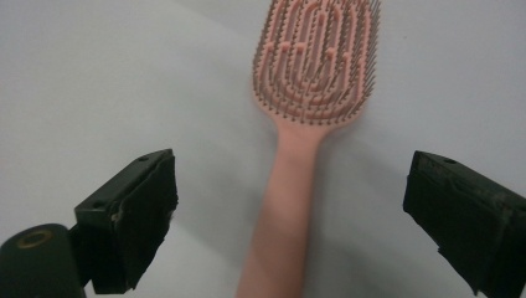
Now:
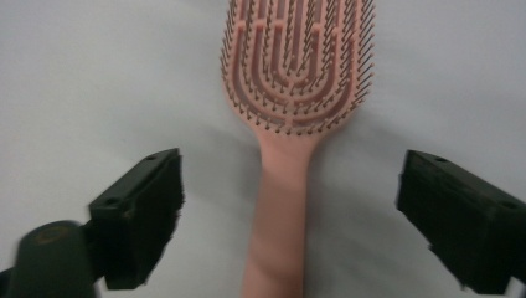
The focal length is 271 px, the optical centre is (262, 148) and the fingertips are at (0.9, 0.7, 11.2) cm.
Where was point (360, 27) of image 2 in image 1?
[366, 55]
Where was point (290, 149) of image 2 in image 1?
[303, 134]
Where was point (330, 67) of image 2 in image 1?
[340, 80]
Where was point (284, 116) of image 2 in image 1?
[300, 109]
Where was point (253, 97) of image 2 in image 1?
[275, 95]
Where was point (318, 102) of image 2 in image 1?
[328, 103]
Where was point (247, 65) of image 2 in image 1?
[272, 73]
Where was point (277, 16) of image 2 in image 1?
[299, 40]
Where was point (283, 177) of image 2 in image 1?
[294, 154]
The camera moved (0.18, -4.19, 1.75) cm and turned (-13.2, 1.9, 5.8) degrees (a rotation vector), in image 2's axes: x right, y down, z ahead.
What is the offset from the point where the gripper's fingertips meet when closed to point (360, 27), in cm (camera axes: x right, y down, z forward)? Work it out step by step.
In image 1: (366, 55)
Lens distortion: small
Corrected for the turn = (366, 55) rotated by (13.2, -1.9, -5.8) degrees = (353, -32)
Parallax in y = -32 − 27 = -59 px
Pixels from centre = -32 − 148 = -180 px
Depth = (focal length × move down − pixels from centre × move ahead) ÷ parallax = (271 × (-4.19) − (-180) × 1.75) ÷ (-59) = (-1135.49 − (-315)) ÷ (-59) = -820.49 ÷ (-59) = 13.9 cm
Right of the camera = (x − centre x) × depth ÷ focal length = (360 − 262) × 13.9 ÷ 271 = 5.0 cm
Down from the camera = (y − centre y) × depth ÷ focal length = (27 − 148) × 13.9 ÷ 271 = -6.2 cm
From the fingertips = (right, down, depth) − fingertips = (5.0, -6.2, 13.9) − (0.9, 0.7, 11.2) = (4.1, -6.9, 2.7) cm
Is that point where the fingertips would close? no
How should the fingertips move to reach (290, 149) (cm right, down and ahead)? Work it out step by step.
In image 1: (303, 134)
Lens distortion: small
Corrected for the turn = (303, 134) rotated by (13.2, -1.9, -5.8) degrees = (290, 66)
Parallax in y = 66 − 149 = -83 px
Pixels from centre = 66 − 148 = -82 px
Depth = (focal length × move down − pixels from centre × move ahead) ÷ parallax = (271 × (-4.19) − (-82) × 1.75) ÷ (-83) = (-1135.49 − (-143.5)) ÷ (-83) = -991.99 ÷ (-83) = 12.0 cm
Right of the camera = (x − centre x) × depth ÷ focal length = (290 − 262) × 12.0 ÷ 271 = 1.2 cm
Down from the camera = (y − centre y) × depth ÷ focal length = (149 − 148) × 12.0 ÷ 271 = 0.0 cm
From the fingertips = (right, down, depth) − fingertips = (1.2, 0.0, 12.0) − (0.9, 0.7, 11.2) = (0.3, -0.7, 0.8) cm
Is that point where the fingertips would close? maybe
